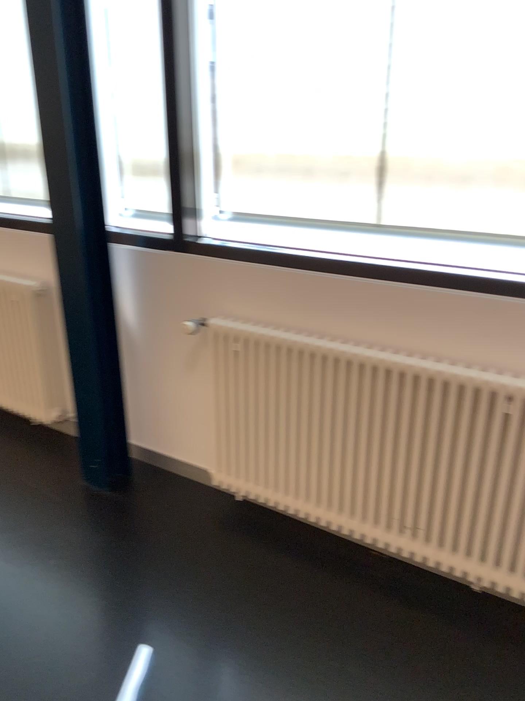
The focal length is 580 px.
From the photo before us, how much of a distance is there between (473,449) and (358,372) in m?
0.44

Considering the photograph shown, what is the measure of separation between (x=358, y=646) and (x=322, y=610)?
0.18m

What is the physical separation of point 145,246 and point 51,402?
0.98 metres

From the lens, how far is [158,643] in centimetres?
184

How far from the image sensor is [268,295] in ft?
7.01

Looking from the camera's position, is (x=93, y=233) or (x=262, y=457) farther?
(x=93, y=233)

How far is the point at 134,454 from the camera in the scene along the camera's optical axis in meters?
2.83

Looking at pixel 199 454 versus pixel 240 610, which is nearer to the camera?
pixel 240 610

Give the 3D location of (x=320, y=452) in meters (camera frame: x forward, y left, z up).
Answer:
(2.12, -0.21, -0.40)

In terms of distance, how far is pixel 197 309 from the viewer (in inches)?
91.0

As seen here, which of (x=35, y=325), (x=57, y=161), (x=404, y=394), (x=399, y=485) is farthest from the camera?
(x=35, y=325)

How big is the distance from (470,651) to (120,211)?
202 centimetres

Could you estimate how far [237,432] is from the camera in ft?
7.49

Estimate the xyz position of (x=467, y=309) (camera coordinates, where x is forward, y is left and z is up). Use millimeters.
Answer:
(1808, -643, 104)

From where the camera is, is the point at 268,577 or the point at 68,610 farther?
the point at 268,577

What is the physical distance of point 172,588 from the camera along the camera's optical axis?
2057 mm

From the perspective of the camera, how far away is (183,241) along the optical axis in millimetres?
2311

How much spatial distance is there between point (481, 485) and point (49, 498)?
1.77 metres

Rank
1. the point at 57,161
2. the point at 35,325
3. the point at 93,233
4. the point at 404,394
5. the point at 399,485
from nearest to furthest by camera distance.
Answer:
the point at 404,394, the point at 399,485, the point at 57,161, the point at 93,233, the point at 35,325

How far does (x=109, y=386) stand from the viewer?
2.70 meters

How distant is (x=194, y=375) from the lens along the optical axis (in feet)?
7.61

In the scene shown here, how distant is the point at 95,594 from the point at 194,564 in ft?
1.18

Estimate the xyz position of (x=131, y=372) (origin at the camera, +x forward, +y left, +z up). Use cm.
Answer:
(265, 60, -14)
